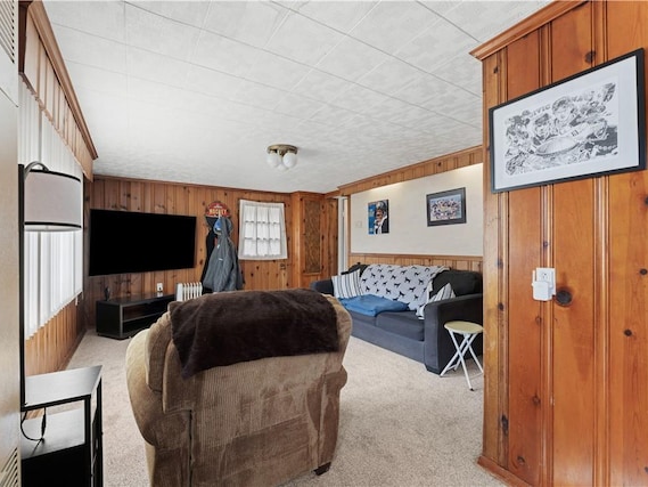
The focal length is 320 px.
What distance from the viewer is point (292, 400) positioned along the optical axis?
4.85 ft

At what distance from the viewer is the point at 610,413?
1.29 meters

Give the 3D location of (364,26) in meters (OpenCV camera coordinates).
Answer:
(0.20, -1.09, 1.60)

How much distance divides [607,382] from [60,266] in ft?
11.7

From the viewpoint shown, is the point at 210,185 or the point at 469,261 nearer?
the point at 469,261

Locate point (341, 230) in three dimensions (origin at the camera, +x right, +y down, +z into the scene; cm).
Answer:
(35, -27, 678)

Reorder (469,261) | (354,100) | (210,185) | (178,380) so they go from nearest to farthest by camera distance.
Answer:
(178,380), (354,100), (469,261), (210,185)

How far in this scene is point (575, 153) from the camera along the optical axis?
137cm

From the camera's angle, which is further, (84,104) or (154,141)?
(154,141)

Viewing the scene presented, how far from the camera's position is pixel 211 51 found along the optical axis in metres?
1.73

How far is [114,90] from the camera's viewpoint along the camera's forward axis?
2108mm

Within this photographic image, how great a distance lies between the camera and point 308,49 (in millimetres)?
1749

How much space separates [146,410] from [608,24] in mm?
2359

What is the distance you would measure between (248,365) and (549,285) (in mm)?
1369

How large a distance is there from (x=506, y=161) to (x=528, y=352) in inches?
36.7

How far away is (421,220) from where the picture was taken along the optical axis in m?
4.47

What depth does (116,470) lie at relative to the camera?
1.60m

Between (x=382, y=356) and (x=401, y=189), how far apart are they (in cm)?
245

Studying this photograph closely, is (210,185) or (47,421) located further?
(210,185)

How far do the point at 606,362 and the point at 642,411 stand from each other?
0.18m

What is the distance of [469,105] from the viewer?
253 cm

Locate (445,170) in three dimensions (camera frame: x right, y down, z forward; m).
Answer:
(1.52, -0.92, 4.06)

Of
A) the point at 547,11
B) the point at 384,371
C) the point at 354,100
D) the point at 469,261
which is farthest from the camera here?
the point at 469,261
